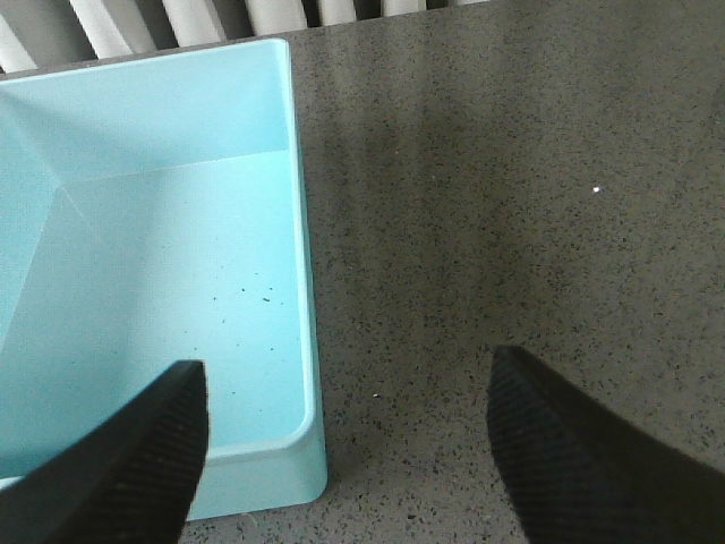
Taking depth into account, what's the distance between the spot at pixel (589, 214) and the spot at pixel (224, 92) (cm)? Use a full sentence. Going straight from the spot at pixel (589, 214) to the spot at pixel (224, 92) covers 30.0 cm.
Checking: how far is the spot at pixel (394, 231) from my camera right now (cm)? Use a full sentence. Seen from the camera, the spot at pixel (394, 231) lies at a depth of 42.6 cm.
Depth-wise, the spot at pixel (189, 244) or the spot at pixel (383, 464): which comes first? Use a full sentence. Looking at the spot at pixel (189, 244) and the spot at pixel (383, 464), the camera sits closer to the spot at pixel (383, 464).
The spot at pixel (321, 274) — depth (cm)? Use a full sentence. The distance from the camera to the spot at pixel (321, 274) comes out to 40.8 cm.
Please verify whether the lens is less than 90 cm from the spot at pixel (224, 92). yes
